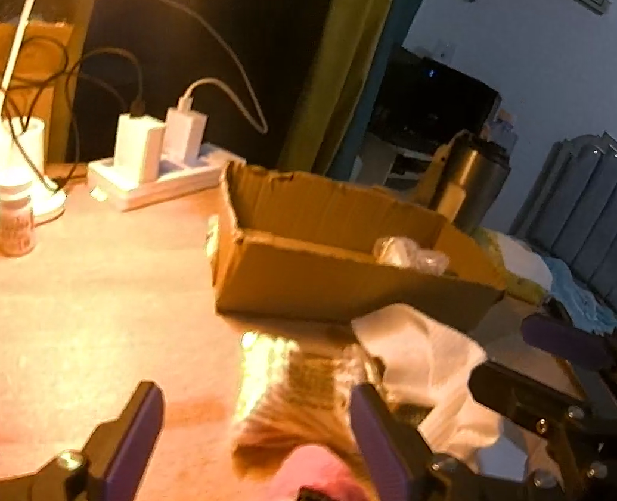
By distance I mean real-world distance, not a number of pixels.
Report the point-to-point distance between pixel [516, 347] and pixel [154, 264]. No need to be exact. 390 mm
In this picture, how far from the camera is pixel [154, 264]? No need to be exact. 265 mm
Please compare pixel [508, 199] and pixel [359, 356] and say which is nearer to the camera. Pixel [359, 356]
